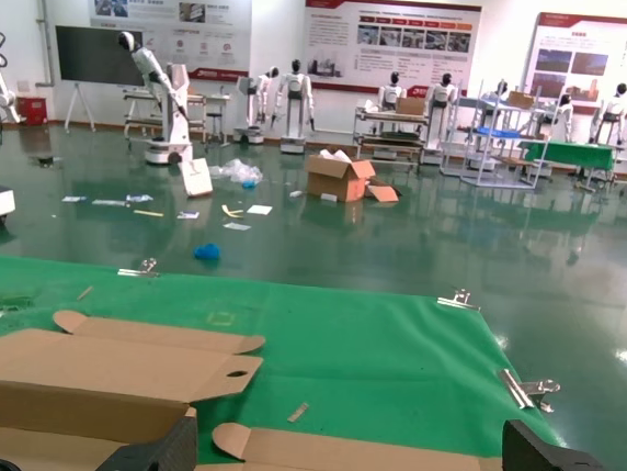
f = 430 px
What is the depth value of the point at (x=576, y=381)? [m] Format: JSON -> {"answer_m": 1.81}
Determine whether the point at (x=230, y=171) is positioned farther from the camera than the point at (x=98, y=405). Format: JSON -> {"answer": true}
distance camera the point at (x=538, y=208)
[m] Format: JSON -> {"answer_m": 4.56}
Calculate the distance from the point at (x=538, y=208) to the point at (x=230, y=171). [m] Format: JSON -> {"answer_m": 3.40}
